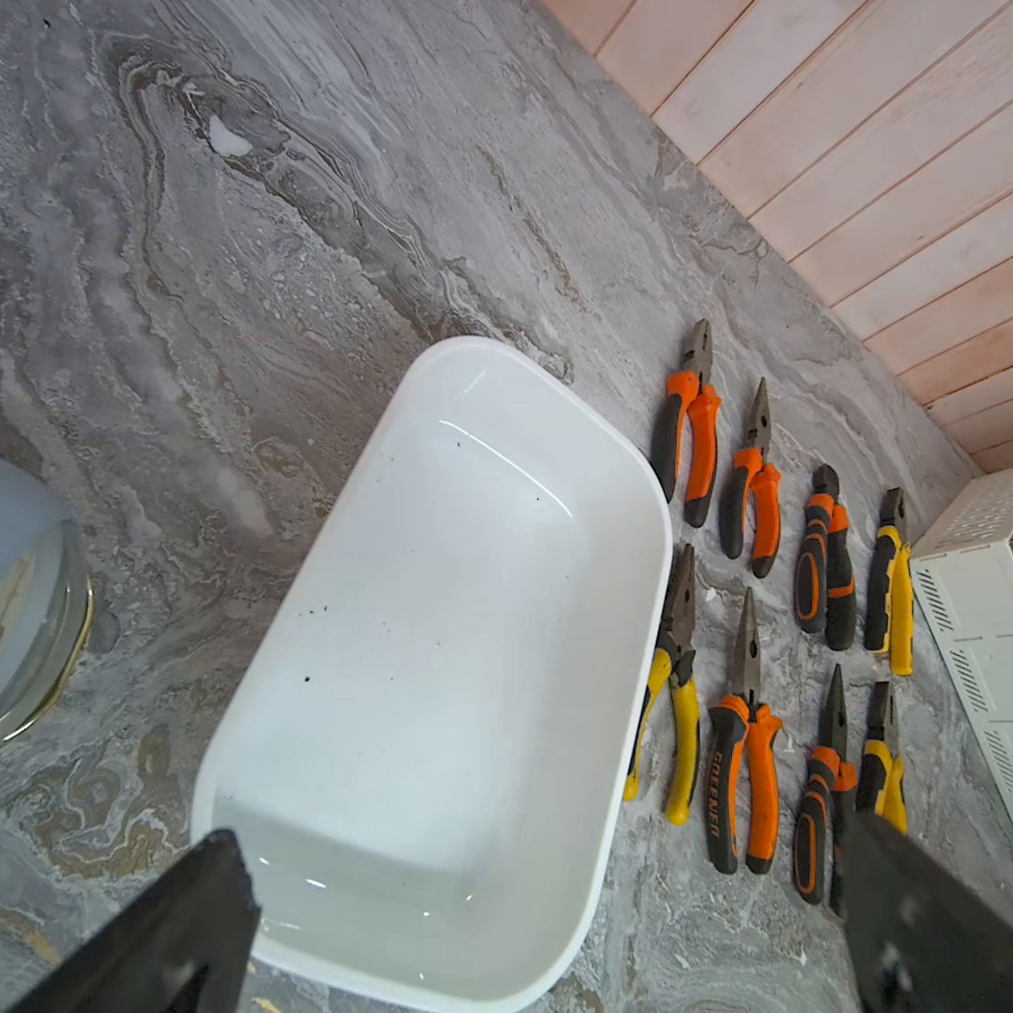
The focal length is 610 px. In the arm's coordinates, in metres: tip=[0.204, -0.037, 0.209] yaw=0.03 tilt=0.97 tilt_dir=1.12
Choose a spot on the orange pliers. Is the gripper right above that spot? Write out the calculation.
Orange pliers: pixel (691, 398)
Where the gripper would land: (274, 779)
Gap right in the picture ≈ 0.246 m
Gap up in the picture ≈ 0.229 m
Picture right, in the arm's axes = (cos(yaw), sin(yaw)) = (cos(0.03), sin(0.03)) = (1.000, 0.030)
Picture up, in the arm's axes = (-sin(yaw), cos(yaw)) = (-0.030, 1.000)
Move = gap right × picture right + gap up × picture up = 0.246 × (1.000, 0.030) + 0.229 × (-0.030, 1.000) = (0.239, 0.236) m
Goal = tip + move = (0.204, -0.037) + (0.239, 0.236) = (0.443, 0.199) m
Length of the move = √(0.239² + 0.236²) = 0.336 m
Lined up (within 0.02 m)? 0.336 ≥ 0.02, so no
